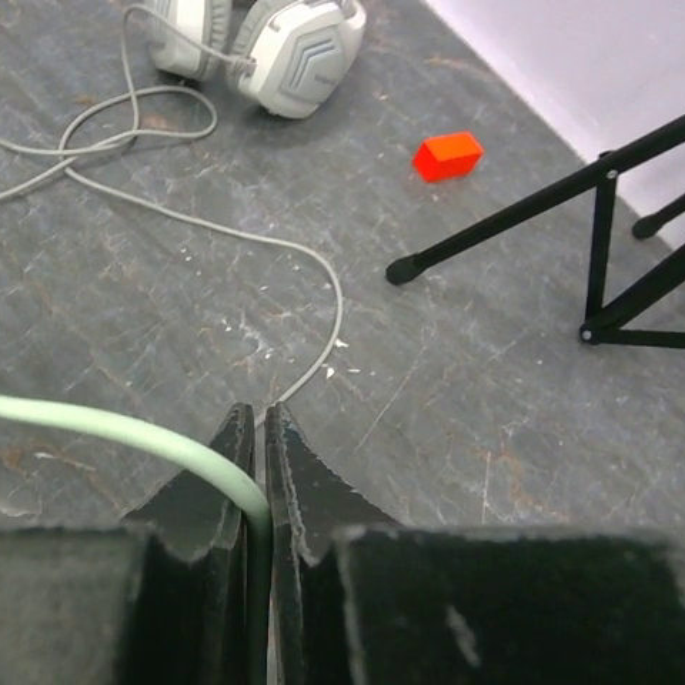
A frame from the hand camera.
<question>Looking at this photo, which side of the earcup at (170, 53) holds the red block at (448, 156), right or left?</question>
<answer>right</answer>
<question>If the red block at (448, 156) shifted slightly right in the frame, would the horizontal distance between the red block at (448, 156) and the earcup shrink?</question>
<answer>no</answer>
